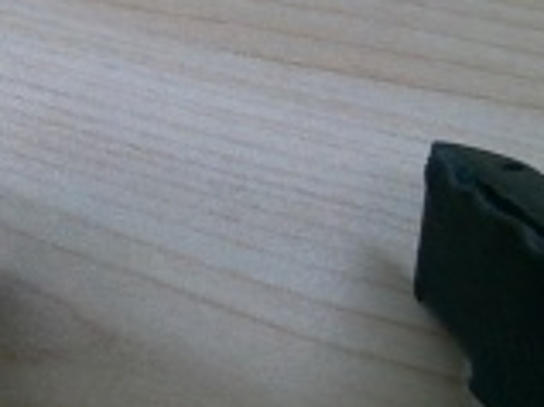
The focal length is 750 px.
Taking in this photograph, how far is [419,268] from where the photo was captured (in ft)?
0.364

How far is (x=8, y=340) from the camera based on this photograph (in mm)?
101

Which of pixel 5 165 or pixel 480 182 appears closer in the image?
pixel 480 182

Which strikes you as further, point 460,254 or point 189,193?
point 189,193

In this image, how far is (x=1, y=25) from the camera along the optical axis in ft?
0.406

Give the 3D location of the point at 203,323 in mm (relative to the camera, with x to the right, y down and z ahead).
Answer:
(-10, 17, 107)

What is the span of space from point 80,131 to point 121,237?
0.065 ft

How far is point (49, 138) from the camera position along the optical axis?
0.379 ft

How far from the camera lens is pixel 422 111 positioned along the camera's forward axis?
0.129m

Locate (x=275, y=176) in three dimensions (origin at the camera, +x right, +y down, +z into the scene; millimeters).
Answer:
(0, -4, 119)

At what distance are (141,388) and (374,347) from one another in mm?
33

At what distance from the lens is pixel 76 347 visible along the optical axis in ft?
0.336

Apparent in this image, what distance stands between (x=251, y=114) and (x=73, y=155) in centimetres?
3.0

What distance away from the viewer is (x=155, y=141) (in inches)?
4.66

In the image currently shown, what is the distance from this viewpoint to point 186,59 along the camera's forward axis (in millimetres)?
126

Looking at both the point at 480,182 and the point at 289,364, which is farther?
the point at 289,364

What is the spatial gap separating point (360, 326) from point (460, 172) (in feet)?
0.105

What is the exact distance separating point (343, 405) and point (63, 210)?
0.049 meters

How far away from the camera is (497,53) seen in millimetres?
137

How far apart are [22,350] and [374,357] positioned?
4.9cm

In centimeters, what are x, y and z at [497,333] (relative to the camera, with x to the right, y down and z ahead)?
(2.2, 1.3, 8.2)
